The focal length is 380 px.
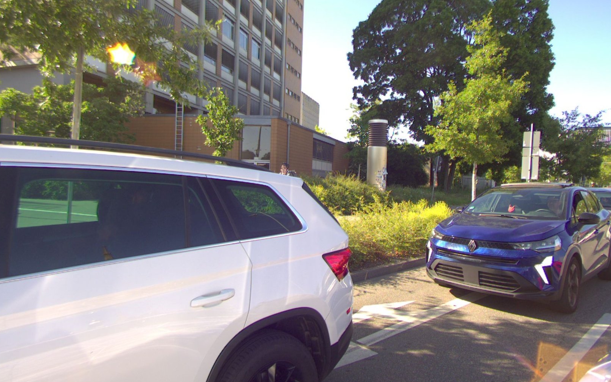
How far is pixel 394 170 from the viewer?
43768 mm

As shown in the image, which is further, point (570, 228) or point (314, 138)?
point (314, 138)

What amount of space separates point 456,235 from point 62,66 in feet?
16.6

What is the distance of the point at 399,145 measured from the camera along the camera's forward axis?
44.4 m

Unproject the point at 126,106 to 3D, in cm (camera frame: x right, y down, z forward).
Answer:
(-978, -444, 2021)

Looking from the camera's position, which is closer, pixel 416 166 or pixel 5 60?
pixel 5 60

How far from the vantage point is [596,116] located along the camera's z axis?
28106 mm

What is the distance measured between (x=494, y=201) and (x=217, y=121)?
13.2 metres

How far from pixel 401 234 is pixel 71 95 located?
69.0ft

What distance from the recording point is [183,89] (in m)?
4.43

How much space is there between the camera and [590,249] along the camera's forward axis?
5.21 metres

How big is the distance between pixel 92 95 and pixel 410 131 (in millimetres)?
25669

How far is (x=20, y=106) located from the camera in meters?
19.3

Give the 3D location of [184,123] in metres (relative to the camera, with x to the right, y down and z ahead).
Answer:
(-7.84, -4.24, 24.07)

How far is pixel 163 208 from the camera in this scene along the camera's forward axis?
6.29ft

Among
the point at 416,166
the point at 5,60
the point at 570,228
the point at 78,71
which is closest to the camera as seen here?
the point at 5,60

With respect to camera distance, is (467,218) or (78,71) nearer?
(78,71)

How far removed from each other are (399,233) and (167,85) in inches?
206

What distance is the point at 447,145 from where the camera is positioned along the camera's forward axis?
36.2ft

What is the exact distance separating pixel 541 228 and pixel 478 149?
6.72 metres

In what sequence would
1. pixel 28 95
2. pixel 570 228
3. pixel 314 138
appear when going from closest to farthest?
pixel 570 228, pixel 28 95, pixel 314 138

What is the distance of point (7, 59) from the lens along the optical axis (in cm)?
396

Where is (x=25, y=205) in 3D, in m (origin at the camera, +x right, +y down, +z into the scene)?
(-1.00, 0.05, 1.33)
